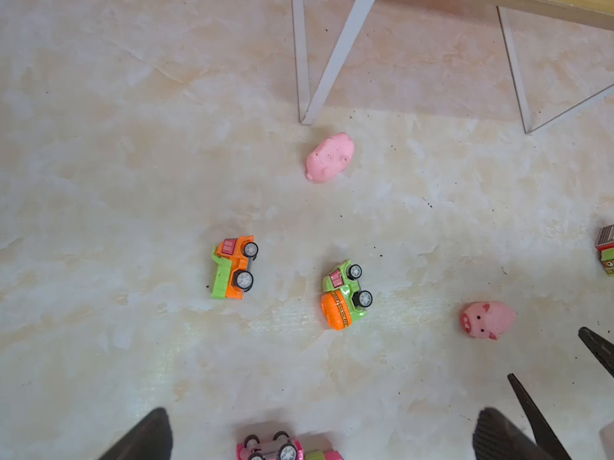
Right now, the pink pig at pixel column 485, row 319 is 26 centimeters from the gripper tips.
